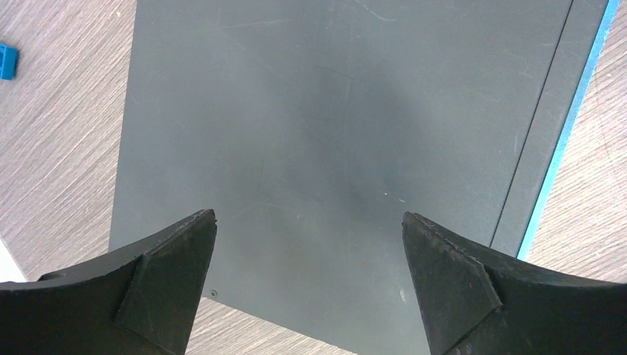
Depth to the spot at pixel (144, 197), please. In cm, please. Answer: The spot at pixel (144, 197) sits about 24.4 centimeters away.
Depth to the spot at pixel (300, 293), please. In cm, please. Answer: The spot at pixel (300, 293) sits about 22.1 centimeters away.
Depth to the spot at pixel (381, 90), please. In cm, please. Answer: The spot at pixel (381, 90) sits about 19.2 centimeters away.
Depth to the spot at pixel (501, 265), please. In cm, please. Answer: The spot at pixel (501, 265) sits about 8.3 centimeters away.
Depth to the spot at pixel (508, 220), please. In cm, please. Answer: The spot at pixel (508, 220) sits about 18.3 centimeters away.
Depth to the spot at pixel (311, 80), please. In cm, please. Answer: The spot at pixel (311, 80) sits about 20.2 centimeters away.
